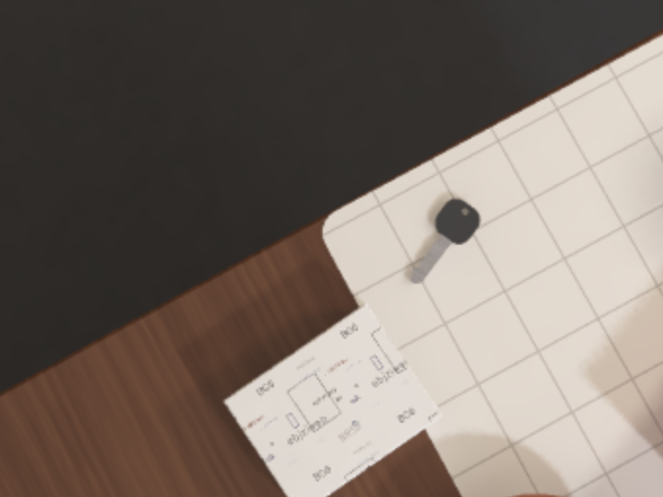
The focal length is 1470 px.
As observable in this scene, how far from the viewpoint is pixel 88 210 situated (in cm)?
144.6

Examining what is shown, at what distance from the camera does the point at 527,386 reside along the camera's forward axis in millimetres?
773

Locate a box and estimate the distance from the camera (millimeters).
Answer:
[333, 407], 753 millimeters

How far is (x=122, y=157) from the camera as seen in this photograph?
4.758 feet

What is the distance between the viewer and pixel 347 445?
751 mm

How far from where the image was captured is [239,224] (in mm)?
1437
